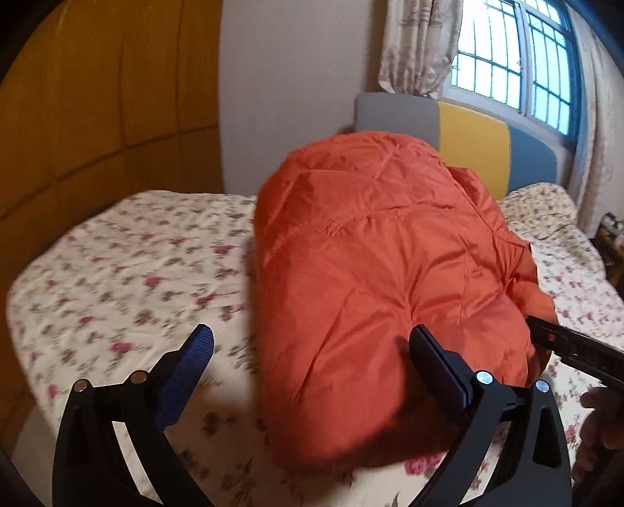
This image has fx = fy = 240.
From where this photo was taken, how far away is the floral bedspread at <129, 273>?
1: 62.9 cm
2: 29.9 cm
2
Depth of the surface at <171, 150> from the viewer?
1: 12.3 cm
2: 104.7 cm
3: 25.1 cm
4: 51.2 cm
2
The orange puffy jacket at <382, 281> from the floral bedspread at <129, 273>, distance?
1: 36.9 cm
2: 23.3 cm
1
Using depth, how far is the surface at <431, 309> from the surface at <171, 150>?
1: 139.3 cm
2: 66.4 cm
1
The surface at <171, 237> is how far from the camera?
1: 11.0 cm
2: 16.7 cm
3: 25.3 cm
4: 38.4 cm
4
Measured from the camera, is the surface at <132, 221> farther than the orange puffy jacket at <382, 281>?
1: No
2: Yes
2
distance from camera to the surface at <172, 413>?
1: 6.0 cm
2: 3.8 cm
1
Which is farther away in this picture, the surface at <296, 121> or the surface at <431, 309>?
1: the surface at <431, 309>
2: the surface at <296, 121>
2
